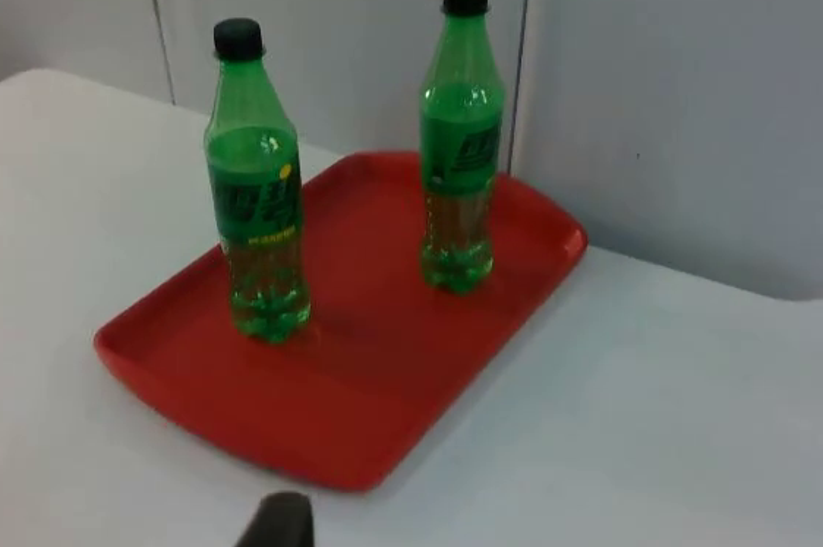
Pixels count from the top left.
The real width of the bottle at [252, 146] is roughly 5.8 cm.
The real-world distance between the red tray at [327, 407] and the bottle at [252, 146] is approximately 18.6 cm.
